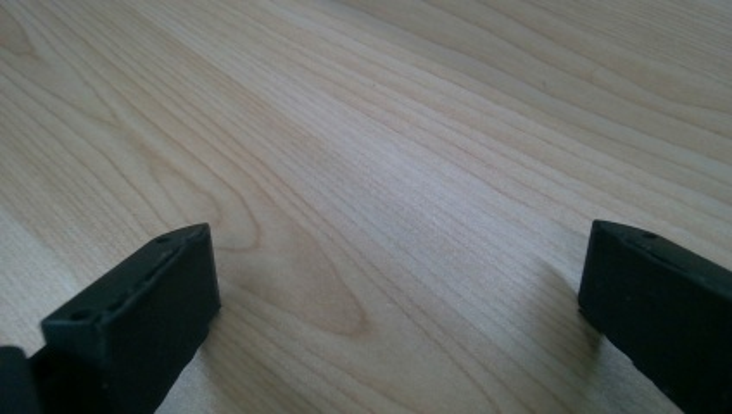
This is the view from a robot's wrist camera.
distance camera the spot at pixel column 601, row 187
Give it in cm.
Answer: Roughly 11.1 cm from the viewpoint.
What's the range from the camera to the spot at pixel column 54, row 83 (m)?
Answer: About 0.129 m.
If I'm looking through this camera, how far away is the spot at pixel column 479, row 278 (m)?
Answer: Its depth is about 0.099 m.
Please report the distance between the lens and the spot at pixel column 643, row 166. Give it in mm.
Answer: It's 115 mm away.
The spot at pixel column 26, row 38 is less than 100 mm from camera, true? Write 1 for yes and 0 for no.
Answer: 0
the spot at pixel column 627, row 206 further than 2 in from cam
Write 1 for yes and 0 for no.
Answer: 1
